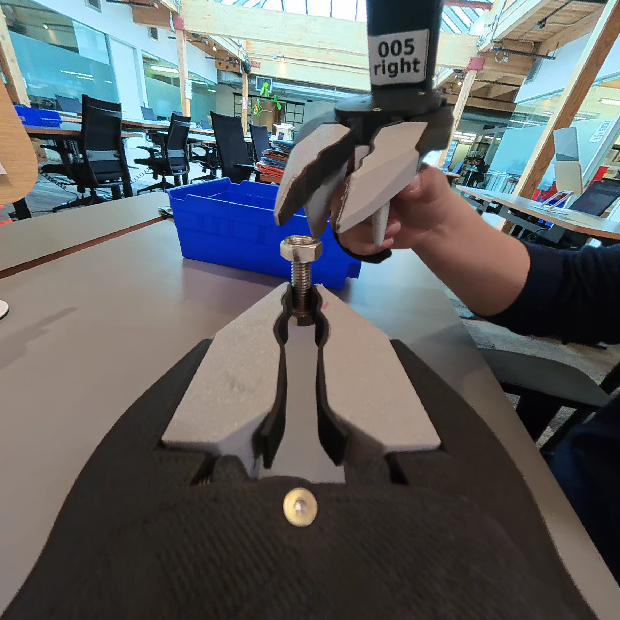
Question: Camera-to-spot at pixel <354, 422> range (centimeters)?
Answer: 6.9 cm from the camera.

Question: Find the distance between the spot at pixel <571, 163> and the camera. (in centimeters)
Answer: It's roughly 205.3 cm from the lens.

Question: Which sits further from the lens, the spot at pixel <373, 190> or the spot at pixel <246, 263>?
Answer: The spot at pixel <246, 263>, it's more distant.

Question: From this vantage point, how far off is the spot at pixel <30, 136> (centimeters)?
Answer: 192.0 cm or so.

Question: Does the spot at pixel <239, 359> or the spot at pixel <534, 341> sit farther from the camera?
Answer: Farther: the spot at pixel <534, 341>

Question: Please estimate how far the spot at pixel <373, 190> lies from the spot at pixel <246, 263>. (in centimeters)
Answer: roughly 33.1 cm

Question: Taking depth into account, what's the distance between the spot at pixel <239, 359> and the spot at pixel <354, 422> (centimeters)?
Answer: Roughly 3.9 cm.

